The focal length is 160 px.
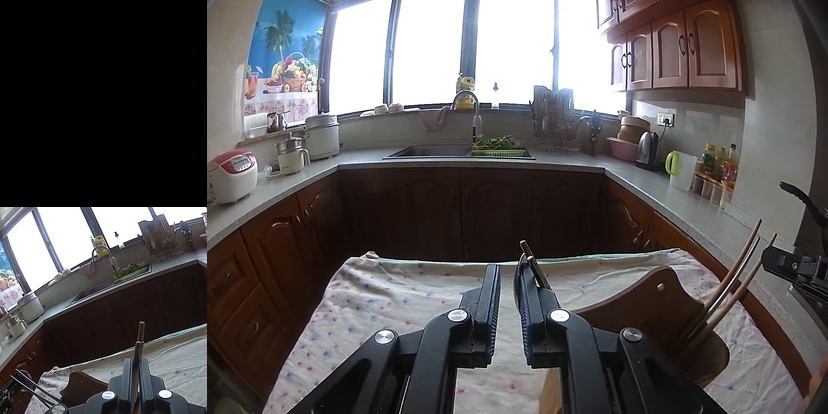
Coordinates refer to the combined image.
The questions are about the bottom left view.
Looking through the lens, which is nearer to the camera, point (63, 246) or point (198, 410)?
point (198, 410)

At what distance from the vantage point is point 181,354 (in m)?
0.37

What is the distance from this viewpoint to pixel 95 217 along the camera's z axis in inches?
66.35

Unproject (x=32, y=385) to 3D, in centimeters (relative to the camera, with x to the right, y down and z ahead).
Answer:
(-12.9, 12.4, 24.0)

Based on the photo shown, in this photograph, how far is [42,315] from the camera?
1796 mm

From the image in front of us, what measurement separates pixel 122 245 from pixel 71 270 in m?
0.70

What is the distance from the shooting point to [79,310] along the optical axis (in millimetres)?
1355

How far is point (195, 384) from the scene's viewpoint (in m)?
0.27

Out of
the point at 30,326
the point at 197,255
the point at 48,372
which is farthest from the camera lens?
the point at 30,326

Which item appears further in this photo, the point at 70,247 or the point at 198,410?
the point at 70,247

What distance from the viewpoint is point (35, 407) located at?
1.487 feet

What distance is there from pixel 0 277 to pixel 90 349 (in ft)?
5.31

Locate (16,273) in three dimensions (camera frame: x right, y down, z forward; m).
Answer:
(-1.360, -0.576, 2.193)

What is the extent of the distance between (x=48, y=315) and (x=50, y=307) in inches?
16.25

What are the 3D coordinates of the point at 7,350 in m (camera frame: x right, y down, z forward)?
(-0.855, 0.322, 1.214)

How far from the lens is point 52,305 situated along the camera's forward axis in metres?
2.08

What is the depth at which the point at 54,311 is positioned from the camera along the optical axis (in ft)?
5.15

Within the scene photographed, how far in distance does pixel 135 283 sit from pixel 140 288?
0.06 metres

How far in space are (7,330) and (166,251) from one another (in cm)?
187.5

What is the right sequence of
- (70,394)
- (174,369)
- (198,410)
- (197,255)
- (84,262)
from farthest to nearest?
1. (84,262)
2. (197,255)
3. (174,369)
4. (70,394)
5. (198,410)

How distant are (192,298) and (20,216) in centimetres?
243.2

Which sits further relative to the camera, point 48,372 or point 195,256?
point 195,256

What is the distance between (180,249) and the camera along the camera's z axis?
1.29 m
